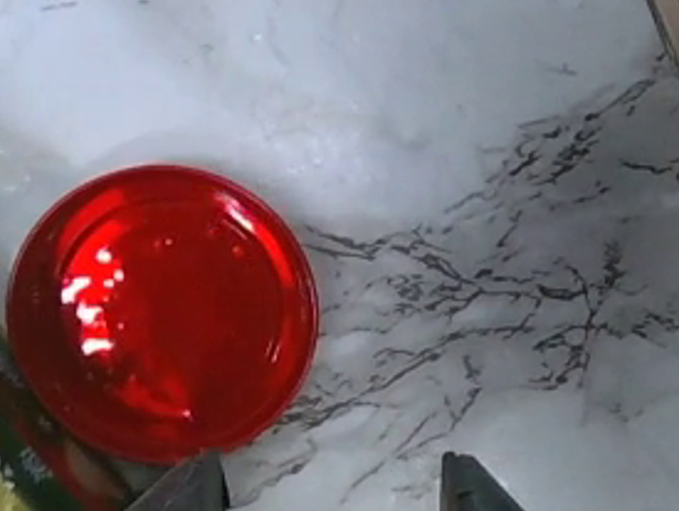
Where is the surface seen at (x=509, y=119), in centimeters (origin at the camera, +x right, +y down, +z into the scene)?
(3.9, -3.1, 22.6)

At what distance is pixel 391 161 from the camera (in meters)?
0.224

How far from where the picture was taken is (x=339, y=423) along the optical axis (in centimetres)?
22.5

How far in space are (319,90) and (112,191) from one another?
5.1cm

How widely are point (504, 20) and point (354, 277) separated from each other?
0.222 feet

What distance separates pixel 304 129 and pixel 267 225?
0.026 m

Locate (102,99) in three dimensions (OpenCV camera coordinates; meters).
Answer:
(-0.052, -0.034, 0.218)

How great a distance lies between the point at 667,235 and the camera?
23.0 centimetres

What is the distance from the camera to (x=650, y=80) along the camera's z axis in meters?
0.229

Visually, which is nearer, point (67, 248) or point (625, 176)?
point (67, 248)

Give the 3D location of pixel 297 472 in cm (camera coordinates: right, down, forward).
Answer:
(-1.0, 5.1, 22.5)

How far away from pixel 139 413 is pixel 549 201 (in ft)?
0.346

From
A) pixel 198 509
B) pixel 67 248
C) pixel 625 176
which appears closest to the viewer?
pixel 198 509

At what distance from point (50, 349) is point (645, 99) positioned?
14.6 cm

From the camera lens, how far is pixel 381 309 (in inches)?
8.86

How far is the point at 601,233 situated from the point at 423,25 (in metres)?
0.063

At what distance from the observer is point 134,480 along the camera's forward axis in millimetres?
216

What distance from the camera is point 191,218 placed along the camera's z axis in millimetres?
210

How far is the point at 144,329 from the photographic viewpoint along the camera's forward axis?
0.696 ft

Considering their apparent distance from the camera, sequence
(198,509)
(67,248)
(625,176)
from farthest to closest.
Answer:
(625,176) → (67,248) → (198,509)

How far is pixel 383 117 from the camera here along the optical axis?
224 millimetres

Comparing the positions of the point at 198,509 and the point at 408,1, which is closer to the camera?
the point at 198,509
